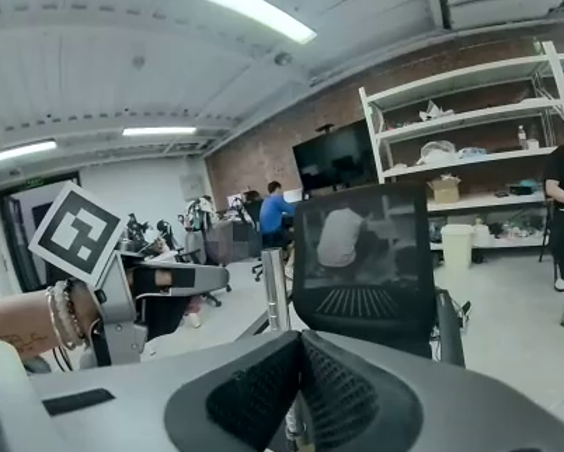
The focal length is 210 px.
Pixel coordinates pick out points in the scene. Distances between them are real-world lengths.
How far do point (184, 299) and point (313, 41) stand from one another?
128.74 inches

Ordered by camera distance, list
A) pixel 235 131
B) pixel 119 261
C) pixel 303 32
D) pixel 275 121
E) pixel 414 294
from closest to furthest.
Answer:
pixel 119 261, pixel 414 294, pixel 303 32, pixel 275 121, pixel 235 131

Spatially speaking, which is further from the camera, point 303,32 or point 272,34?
point 272,34

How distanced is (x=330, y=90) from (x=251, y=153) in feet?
6.78

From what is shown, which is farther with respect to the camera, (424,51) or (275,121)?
(275,121)

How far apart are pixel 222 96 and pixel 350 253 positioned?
367.3 centimetres

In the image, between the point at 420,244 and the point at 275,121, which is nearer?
the point at 420,244

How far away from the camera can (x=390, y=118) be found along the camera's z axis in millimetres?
2472

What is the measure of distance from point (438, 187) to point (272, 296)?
225.2 cm

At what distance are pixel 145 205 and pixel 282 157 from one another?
350.7 cm

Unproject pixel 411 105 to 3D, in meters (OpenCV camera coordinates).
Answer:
(1.641, -1.560, 2.225)

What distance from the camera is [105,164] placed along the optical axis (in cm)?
410.0

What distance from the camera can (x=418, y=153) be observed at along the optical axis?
7.662ft

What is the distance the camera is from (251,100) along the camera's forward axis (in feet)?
12.17

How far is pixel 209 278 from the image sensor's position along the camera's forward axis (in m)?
0.22

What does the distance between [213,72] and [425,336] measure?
356.9 cm

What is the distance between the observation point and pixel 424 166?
1.88m

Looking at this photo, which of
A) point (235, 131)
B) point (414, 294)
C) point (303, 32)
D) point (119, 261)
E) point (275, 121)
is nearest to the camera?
point (119, 261)

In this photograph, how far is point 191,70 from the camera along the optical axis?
242.0 centimetres

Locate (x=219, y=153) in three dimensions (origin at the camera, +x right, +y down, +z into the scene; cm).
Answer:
(-159.3, -181.9, 516.2)

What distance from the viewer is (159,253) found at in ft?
6.04

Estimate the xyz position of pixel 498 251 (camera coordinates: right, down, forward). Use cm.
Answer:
(237.5, 29.0, 165.9)

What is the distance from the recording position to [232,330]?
184.2 centimetres
